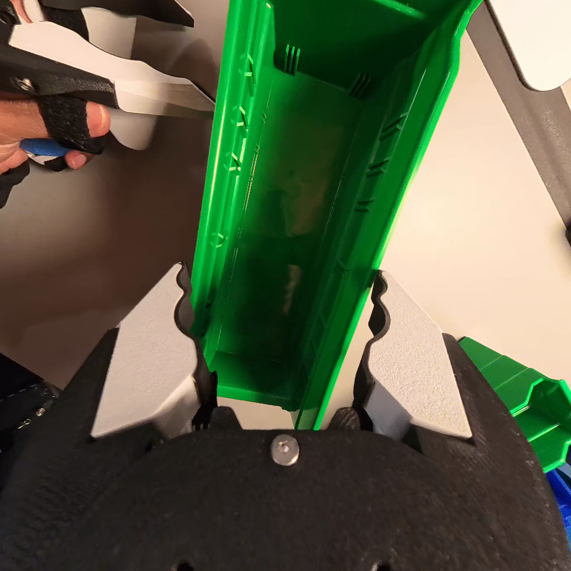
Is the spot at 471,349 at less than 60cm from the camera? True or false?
True.

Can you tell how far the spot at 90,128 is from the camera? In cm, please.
About 14cm.

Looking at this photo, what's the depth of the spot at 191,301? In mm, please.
About 139mm.

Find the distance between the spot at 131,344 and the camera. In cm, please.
About 8cm.

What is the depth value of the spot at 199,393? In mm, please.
About 71mm.

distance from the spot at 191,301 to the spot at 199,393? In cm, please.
About 8cm.

